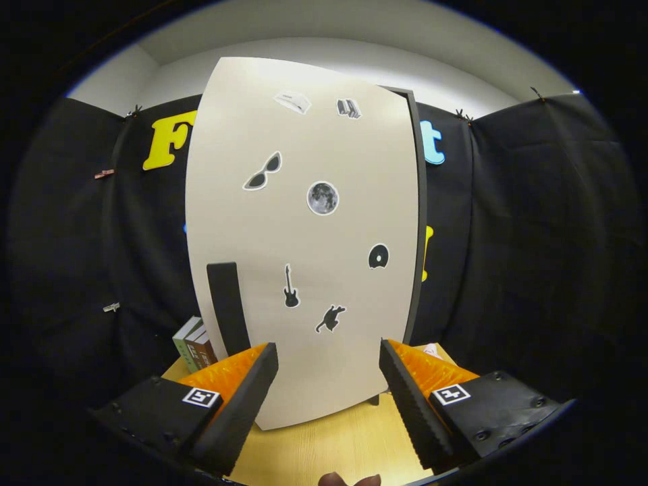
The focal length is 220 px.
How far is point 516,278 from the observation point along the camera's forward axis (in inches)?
24.31

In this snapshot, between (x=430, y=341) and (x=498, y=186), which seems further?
(x=430, y=341)

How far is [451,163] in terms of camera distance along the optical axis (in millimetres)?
808

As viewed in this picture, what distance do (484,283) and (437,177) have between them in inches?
23.00

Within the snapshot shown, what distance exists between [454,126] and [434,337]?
1.22 m

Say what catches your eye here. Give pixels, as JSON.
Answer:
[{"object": "guitar", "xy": [289, 292]}, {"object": "cabinet door", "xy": [303, 256]}, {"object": "cat", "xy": [331, 318]}, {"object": "dark upright handle", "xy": [228, 307]}, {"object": "moon", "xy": [322, 198]}, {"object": "wooden bench", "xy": [337, 442]}]

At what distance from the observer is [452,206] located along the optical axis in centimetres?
84.3

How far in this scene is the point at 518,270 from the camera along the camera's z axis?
2.003 ft

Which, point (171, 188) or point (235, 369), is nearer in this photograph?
point (235, 369)

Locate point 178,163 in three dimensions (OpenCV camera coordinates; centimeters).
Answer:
(-54.3, -34.6, 64.7)

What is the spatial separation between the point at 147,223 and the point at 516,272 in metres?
1.47

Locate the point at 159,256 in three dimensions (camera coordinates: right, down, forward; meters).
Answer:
(-0.626, 0.049, 0.673)

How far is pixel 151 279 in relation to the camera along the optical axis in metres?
0.67

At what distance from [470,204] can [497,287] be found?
44.7 centimetres

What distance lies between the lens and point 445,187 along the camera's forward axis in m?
0.83

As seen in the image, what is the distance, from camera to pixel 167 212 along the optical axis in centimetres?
66.6

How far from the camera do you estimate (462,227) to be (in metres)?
0.86

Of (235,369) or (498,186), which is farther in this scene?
(498,186)
